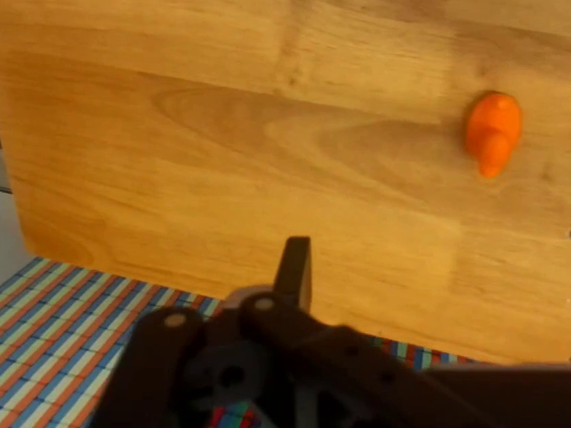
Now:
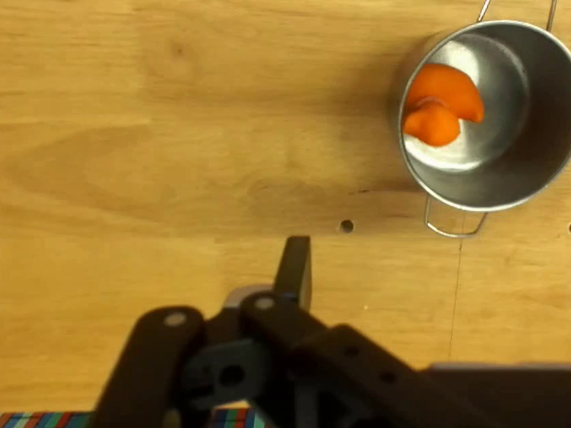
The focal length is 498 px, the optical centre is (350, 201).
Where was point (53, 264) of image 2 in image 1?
[331, 214]
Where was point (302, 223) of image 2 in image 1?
[537, 224]
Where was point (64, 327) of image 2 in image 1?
[324, 260]
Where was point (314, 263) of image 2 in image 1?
[537, 256]
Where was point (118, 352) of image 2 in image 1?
[358, 287]
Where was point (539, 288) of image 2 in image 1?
out of view
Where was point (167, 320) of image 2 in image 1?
on the gripper
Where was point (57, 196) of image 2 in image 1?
[350, 165]
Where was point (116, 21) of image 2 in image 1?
[440, 42]
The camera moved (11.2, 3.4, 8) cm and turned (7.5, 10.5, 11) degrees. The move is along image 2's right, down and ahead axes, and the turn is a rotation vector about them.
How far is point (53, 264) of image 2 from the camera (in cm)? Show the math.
Same point in image 1: (331, 214)
Lens distortion: small
Corrected for the turn = (331, 214) rotated by (-7.5, -10.5, -11) degrees = (247, 293)
Parallax in x = 247 − 53 = 194 px
Pixels from centre = 247 − 350 = -103 px
Depth = (focal length × move right − pixels from centre × move ahead) ÷ parallax = (498 × 11.2 − (-103) × 8) ÷ 194 = (5577.6 − (-824)) ÷ 194 = 6401.6 ÷ 194 = 33.0 cm
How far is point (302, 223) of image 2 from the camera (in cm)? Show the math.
Same point in image 1: (537, 224)
Lens distortion: small
Corrected for the turn = (537, 224) rotated by (-7.5, -10.5, -11) degrees = (447, 261)
Parallax in x = 447 − 302 = 145 px
Pixels from centre = 447 − 350 = 97 px
Depth = (focal length × move right − pixels from centre × move ahead) ÷ parallax = (498 × 11.2 − 97 × 8) ÷ 145 = (5577.6 − 776) ÷ 145 = 4801.6 ÷ 145 = 33.1 cm
